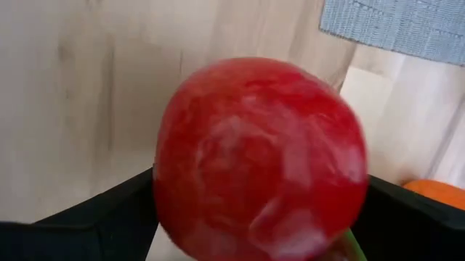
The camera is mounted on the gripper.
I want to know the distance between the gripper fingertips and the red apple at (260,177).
5 cm

